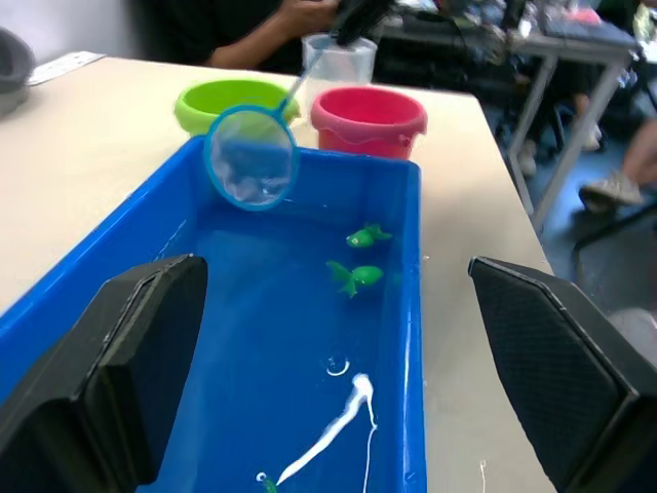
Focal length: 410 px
Depth-wise, the surface at x=606, y=55 exceeds the surface at x=339, y=148 by 71cm.
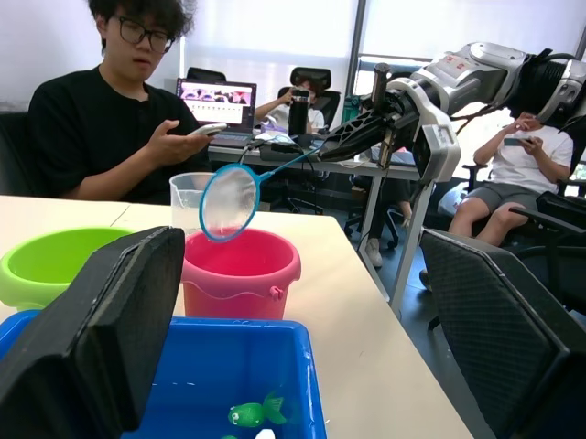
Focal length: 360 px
Depth-wise, the surface at x=138, y=143 exceeds the surface at x=528, y=320 by 88cm.
